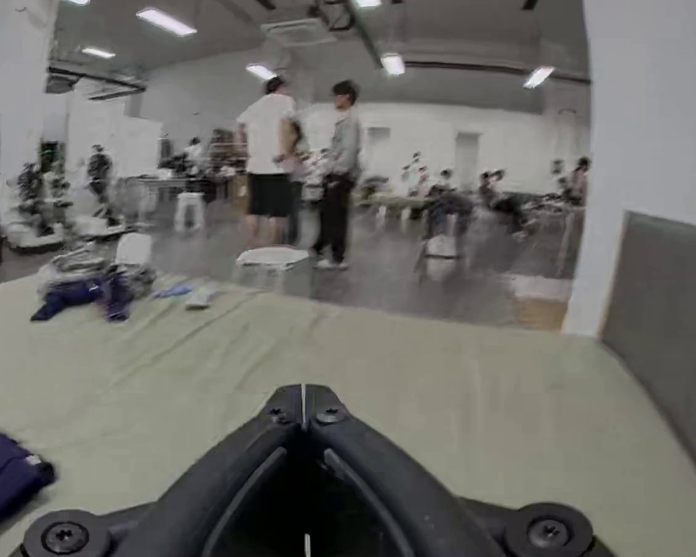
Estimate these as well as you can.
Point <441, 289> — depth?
That's 297.4 centimeters.

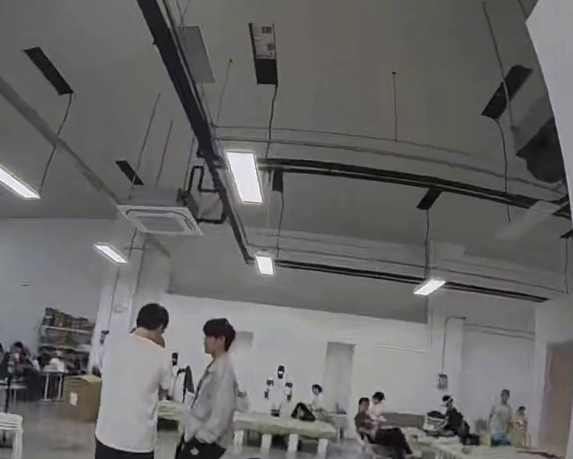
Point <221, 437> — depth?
That's 235.3 centimeters.

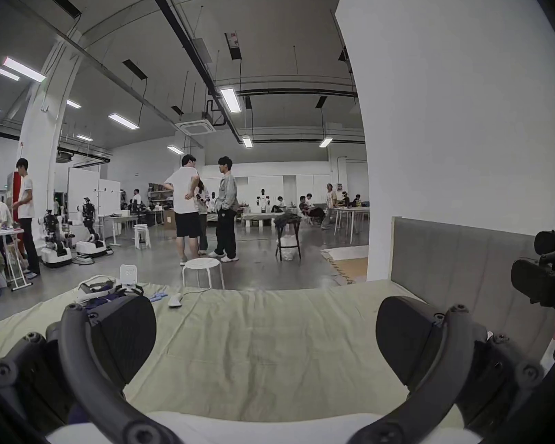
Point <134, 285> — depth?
That's 81.6 centimeters.

